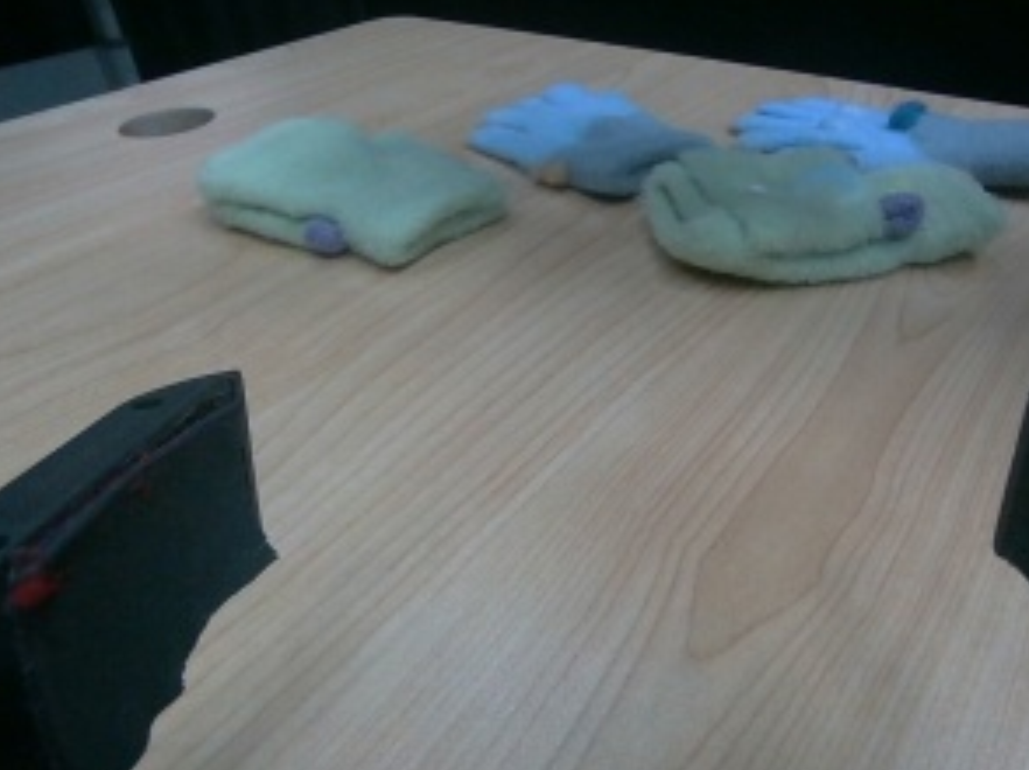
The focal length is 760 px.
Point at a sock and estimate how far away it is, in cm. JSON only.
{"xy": [330, 190], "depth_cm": 28.1}
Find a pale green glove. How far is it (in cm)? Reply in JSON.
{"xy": [789, 218], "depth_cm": 24.0}
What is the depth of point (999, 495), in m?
0.174
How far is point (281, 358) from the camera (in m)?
0.227
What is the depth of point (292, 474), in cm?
18.7
